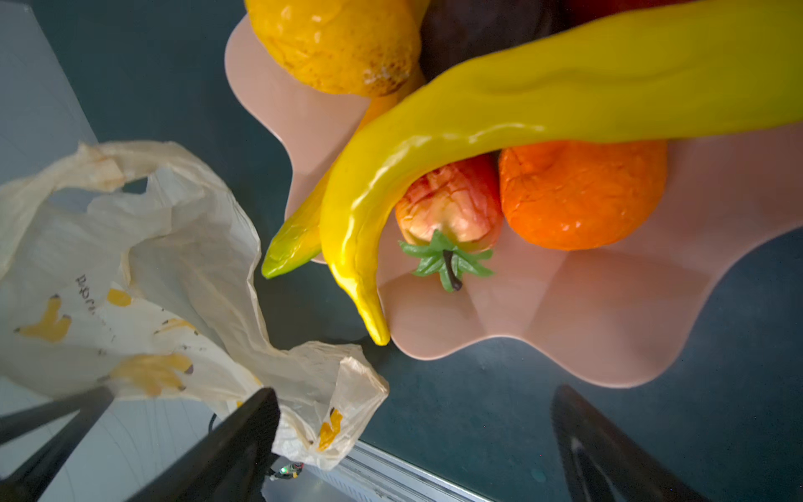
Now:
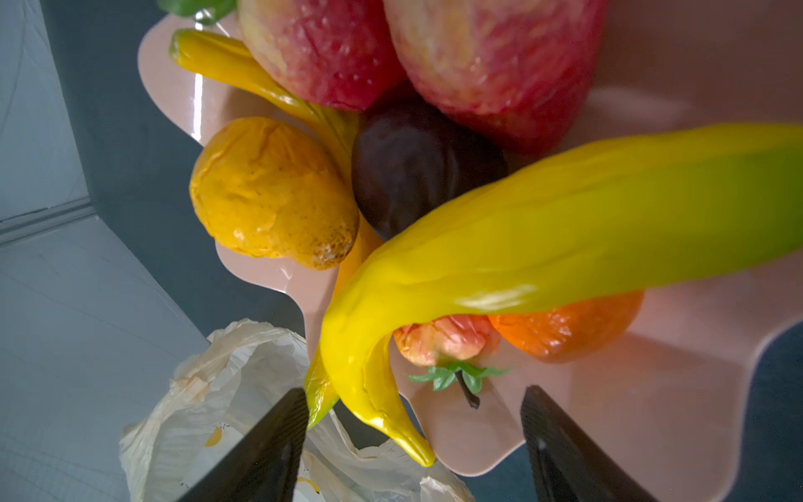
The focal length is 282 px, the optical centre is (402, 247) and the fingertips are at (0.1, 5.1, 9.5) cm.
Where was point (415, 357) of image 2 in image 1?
[415, 227]
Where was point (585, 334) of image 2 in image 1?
[603, 221]
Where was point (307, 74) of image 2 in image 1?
out of view
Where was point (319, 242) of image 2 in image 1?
[381, 52]
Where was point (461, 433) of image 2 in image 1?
[427, 317]
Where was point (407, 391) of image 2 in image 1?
[382, 274]
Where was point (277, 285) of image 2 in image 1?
[275, 127]
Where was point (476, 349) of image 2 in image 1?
[480, 233]
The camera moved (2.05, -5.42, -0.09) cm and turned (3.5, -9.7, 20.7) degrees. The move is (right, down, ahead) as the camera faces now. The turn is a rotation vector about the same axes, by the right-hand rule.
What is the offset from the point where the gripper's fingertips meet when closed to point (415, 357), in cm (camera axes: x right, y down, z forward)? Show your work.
Same point in image 1: (415, 227)
Lens distortion: small
With the camera's turn undone = (415, 227) rotated by (-3.5, 9.7, -20.7) degrees = (458, 232)
Disparity in y = 232 − 357 = -125 px
Pixels from centre = 232 − 247 = -15 px
Depth = (focal length × move down − pixels from centre × move ahead) / disparity = (282 × (-5.42) − (-15) × (-0.09)) / (-125) = (-1528.44 − 1.35) / (-125) = -1529.79 / (-125) = 12.2 cm
Right of the camera ≈ 0.5 cm
Down from the camera ≈ 4.4 cm
Offset = (right, down, depth) − fingertips = (0.5, 4.4, 12.2) − (0.1, 5.1, 9.5) = (0.4, -0.7, 2.7) cm
Between the fingers? no
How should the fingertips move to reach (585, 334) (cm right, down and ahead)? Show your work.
Same point in image 1: (603, 221)
Lens distortion: small
With the camera's turn undone = (603, 221) rotated by (-3.5, 9.7, -20.7) degrees = (658, 148)
Disparity in y = 148 − 334 = -186 px
Pixels from centre = 148 − 247 = -99 px
Depth = (focal length × move down − pixels from centre × move ahead) / disparity = (282 × (-5.42) − (-99) × (-0.09)) / (-186) = (-1528.44 − 8.91) / (-186) = -1537.35 / (-186) = 8.3 cm
Right of the camera ≈ 5.4 cm
Down from the camera ≈ 2.4 cm
Offset = (right, down, depth) − fingertips = (5.4, 2.4, 8.3) − (0.1, 5.1, 9.5) = (5.3, -2.7, -1.2) cm
Between the fingers? no
